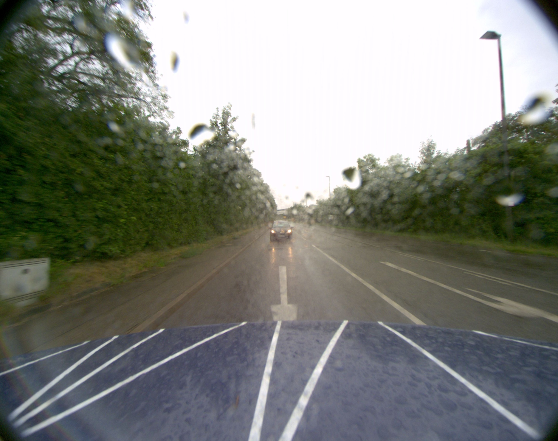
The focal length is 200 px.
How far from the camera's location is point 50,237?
438 cm

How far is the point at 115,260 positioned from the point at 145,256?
183 centimetres

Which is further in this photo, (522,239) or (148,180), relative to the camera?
(522,239)

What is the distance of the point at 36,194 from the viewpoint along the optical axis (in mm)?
4229

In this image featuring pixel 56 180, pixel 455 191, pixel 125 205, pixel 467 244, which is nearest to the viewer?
pixel 56 180

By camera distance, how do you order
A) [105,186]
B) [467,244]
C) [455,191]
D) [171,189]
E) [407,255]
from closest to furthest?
[105,186], [407,255], [171,189], [467,244], [455,191]

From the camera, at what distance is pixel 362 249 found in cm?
968

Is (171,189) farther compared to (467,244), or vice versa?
(467,244)

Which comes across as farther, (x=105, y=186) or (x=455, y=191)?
(x=455, y=191)

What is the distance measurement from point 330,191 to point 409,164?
1906 cm

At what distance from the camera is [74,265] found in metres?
5.22

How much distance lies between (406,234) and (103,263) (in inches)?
687

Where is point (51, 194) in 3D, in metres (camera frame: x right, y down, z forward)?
(-5.48, -0.68, 4.70)

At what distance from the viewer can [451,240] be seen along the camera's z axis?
11.1m

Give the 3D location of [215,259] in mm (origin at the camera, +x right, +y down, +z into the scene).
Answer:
(-2754, 1555, 8359)

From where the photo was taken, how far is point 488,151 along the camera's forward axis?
921cm

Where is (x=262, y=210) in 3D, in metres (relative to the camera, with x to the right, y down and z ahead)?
(-5.03, -3.51, 54.97)

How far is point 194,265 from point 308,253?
491cm

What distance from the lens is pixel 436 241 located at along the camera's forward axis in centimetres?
1168

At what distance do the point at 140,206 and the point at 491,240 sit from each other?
52.0 ft

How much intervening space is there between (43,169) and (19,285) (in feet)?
8.72

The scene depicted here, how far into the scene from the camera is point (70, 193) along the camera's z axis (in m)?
5.09

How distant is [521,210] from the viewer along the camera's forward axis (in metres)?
9.10
